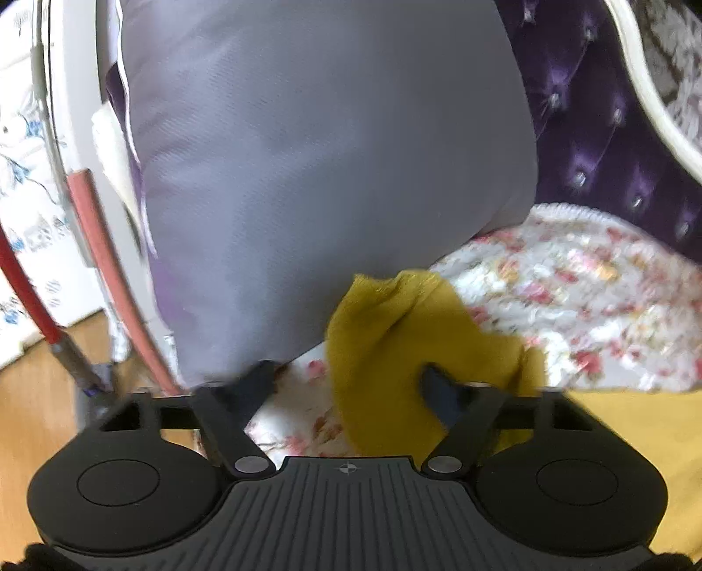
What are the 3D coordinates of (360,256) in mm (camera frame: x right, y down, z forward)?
(7, -18, 160)

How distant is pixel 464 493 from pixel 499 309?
0.556 ft

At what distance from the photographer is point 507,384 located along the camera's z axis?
14.8 cm

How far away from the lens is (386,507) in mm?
50

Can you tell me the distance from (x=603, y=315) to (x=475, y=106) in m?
0.183

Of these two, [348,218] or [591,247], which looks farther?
[591,247]

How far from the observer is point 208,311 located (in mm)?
144

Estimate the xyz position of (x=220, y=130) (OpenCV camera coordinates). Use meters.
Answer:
(-0.055, -0.072, 0.124)

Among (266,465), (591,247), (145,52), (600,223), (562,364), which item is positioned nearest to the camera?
(266,465)

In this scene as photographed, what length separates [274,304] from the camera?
147mm

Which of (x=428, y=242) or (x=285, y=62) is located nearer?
(x=285, y=62)

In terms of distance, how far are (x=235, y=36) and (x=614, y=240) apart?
1.379ft

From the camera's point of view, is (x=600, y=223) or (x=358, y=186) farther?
(x=600, y=223)

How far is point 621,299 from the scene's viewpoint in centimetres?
21.0

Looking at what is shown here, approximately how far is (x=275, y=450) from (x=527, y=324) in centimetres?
17.0

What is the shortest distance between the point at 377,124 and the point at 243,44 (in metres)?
0.078

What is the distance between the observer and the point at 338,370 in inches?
6.15

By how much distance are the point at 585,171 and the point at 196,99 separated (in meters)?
0.469

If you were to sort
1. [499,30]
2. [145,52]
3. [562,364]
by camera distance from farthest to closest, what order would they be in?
[499,30], [562,364], [145,52]

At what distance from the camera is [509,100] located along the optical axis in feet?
0.715

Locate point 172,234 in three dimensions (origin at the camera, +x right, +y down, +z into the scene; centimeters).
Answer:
(-8.1, -2.7, 13.6)

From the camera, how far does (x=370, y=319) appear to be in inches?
6.82

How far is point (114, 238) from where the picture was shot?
0.341 m
